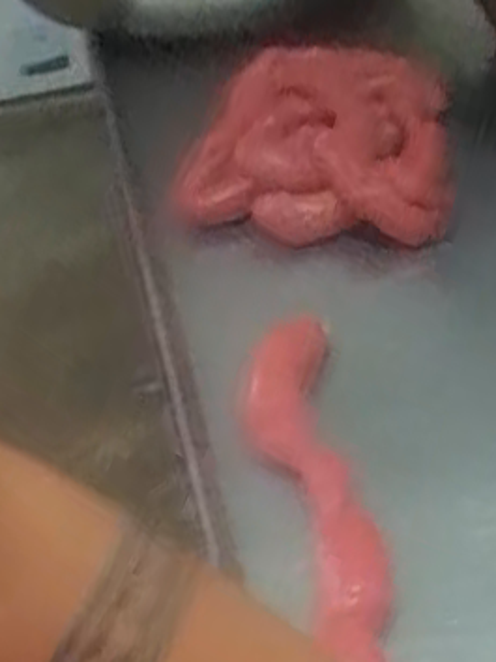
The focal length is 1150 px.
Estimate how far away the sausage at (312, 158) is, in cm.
95.4
